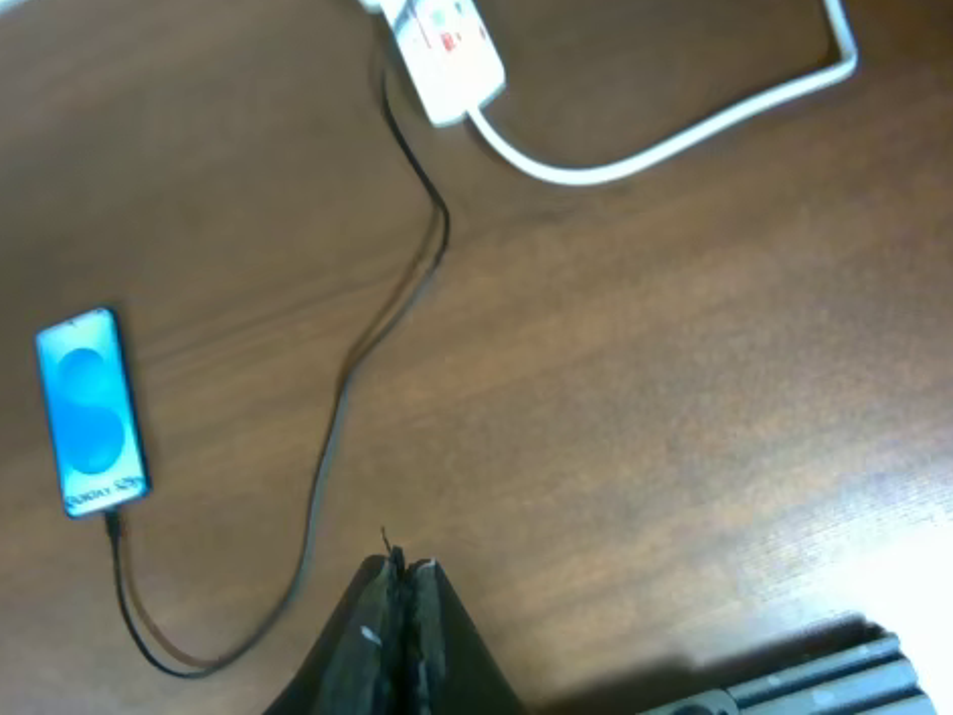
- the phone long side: 15.8 cm
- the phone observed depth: 51.0 cm
